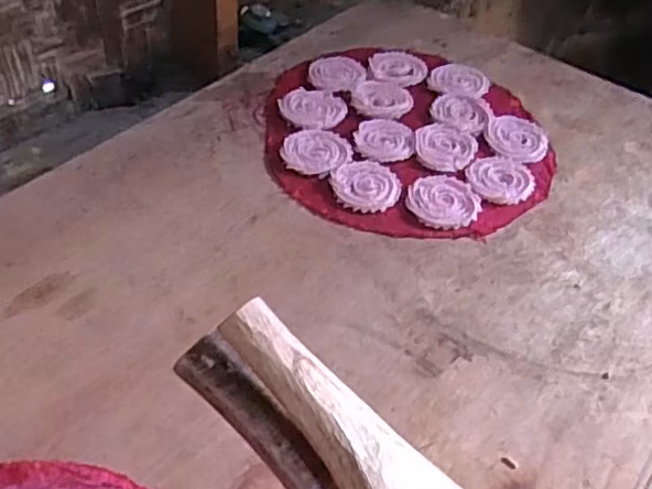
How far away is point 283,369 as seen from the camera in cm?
29.4

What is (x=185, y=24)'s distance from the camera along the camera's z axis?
3.170 ft

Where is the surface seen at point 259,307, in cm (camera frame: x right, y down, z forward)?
(-2.9, 2.8, 30.3)

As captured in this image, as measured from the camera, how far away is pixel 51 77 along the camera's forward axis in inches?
35.13

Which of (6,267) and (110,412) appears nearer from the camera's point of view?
(110,412)

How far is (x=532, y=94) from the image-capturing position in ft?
2.877

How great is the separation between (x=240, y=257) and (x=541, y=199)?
0.330m

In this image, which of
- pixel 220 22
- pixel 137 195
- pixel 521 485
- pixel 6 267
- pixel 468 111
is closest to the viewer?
pixel 521 485

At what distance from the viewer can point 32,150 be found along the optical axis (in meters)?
0.891

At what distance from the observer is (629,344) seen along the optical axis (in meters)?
0.598

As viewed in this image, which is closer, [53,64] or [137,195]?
[137,195]

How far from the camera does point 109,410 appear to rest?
54.0 centimetres

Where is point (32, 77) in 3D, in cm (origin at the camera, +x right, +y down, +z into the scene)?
(-36.8, -21.0, 87.3)

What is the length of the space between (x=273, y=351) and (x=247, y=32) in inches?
34.31

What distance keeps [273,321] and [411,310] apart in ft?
1.102

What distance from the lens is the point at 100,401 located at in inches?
21.49

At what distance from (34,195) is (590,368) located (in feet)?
1.875

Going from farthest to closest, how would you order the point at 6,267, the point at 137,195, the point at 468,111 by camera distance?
the point at 468,111
the point at 137,195
the point at 6,267

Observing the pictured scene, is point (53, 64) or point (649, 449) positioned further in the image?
point (53, 64)

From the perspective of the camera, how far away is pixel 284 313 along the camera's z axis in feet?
2.039

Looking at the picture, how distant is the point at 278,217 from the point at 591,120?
0.423 m

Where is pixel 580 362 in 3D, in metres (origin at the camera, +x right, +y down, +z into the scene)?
(0.224, 0.104, 0.582)

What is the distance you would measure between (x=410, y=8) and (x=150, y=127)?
0.476 meters
